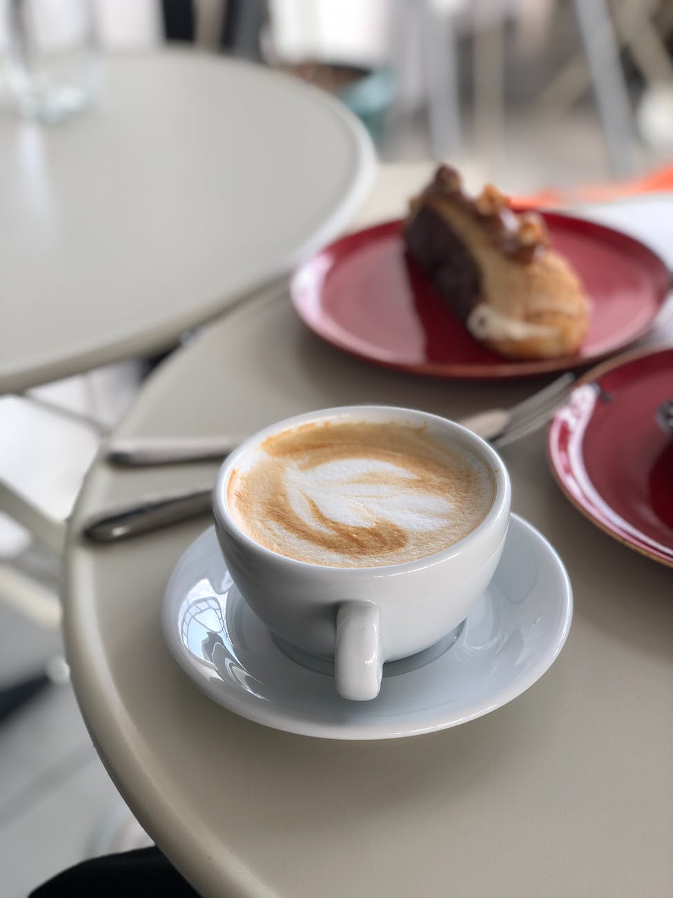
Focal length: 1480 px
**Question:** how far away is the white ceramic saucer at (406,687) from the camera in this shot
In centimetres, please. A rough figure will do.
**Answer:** 48cm, roughly.

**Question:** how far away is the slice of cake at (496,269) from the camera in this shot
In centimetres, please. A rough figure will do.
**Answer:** 72cm, roughly.

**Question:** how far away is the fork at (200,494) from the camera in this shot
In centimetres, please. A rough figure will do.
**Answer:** 58cm, roughly.

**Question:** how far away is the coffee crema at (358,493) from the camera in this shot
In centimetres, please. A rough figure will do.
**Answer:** 51cm, roughly.

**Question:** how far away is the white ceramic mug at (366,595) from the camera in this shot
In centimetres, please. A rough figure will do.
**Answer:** 47cm, roughly.

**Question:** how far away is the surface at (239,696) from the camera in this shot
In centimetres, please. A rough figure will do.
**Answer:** 47cm, roughly.

